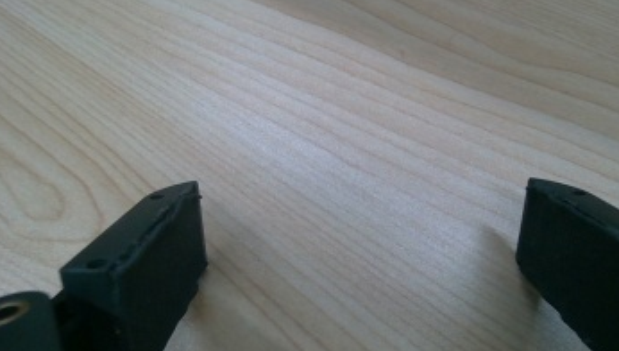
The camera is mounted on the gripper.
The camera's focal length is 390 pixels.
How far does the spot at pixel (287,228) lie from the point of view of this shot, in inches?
4 in

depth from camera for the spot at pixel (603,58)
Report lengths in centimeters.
13 cm

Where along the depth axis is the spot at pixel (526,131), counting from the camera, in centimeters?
12 cm

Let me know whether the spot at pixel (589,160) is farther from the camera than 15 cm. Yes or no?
no

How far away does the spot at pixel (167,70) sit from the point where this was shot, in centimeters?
13 cm

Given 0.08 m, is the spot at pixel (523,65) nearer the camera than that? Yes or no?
no

